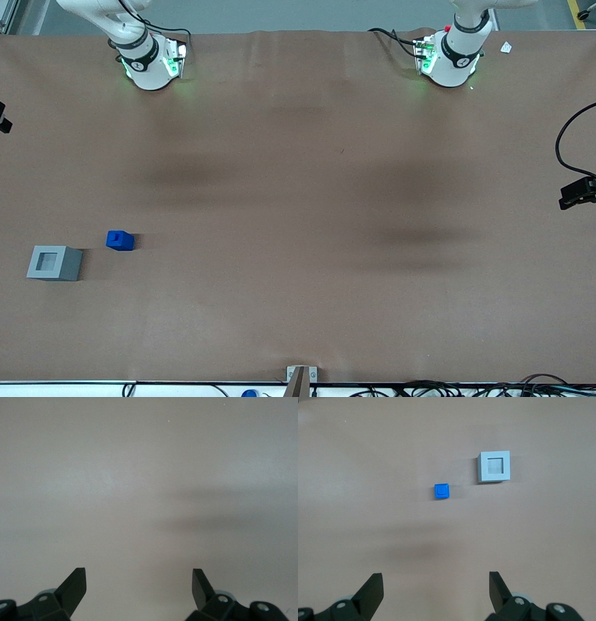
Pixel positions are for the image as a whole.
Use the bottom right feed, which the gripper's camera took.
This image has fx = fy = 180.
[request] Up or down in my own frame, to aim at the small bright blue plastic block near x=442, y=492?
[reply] up
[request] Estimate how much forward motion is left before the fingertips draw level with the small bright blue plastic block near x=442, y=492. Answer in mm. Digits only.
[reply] 433
